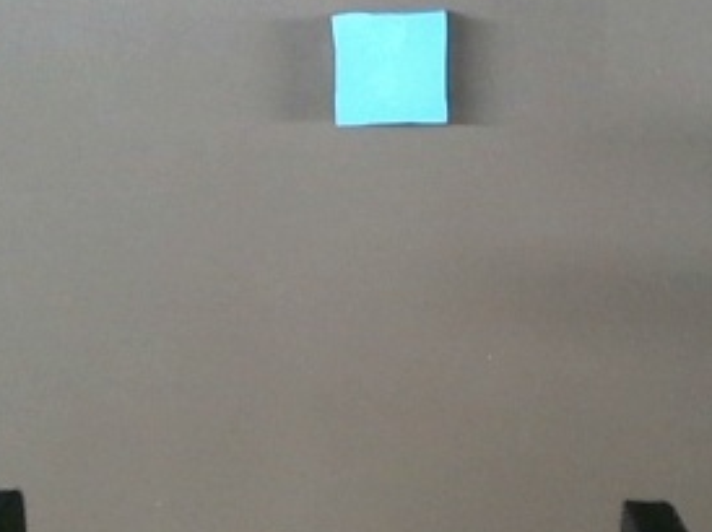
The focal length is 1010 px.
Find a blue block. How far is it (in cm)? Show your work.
Position in the image: (388, 55)
Opposite edges: (337, 70), (446, 66)
Size in pixels = √((446 − 337)² + (70 − 66)²) = 109 px
Actual size ≈ 5.8 cm
Distance = focal length × actual size ÷ size in pixels = 1010 × 5.8 ÷ 109 = 53.7 cm
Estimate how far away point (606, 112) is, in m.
0.59
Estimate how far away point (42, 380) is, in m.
0.63
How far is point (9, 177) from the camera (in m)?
0.61
